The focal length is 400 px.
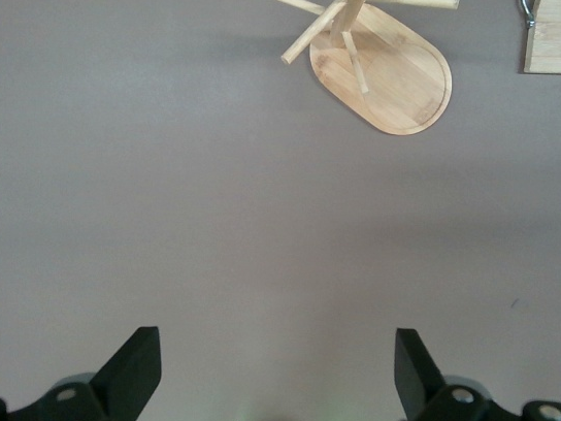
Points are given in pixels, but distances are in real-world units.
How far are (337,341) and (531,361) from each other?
32.6 centimetres

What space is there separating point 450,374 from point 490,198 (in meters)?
0.304

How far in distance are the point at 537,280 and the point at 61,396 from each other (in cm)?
69.5

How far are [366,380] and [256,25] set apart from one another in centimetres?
59.4

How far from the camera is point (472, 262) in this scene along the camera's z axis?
0.619m

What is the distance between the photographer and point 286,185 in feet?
2.022

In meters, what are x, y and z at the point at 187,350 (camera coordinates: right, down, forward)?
(-0.157, 0.236, 0.690)

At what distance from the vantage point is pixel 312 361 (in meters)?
0.677

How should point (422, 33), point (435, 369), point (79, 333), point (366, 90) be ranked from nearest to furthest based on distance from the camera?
point (435, 369), point (366, 90), point (422, 33), point (79, 333)

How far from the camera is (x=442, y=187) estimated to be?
0.597 metres

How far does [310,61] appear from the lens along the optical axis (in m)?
0.565

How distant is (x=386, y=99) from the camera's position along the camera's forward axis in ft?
1.866

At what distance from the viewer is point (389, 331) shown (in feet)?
2.149

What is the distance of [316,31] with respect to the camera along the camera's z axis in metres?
0.330

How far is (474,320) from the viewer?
63.9 centimetres

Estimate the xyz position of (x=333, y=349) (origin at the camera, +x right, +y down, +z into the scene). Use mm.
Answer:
(89, 232, 670)

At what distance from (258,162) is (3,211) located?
419 millimetres

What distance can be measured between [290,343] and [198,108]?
405 mm

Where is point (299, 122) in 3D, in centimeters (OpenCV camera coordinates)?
(2.9, -13.2, 59.4)

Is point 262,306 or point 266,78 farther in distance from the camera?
point 262,306

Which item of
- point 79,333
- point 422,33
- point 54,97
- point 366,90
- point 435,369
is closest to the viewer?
point 435,369

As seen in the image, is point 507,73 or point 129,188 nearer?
point 507,73
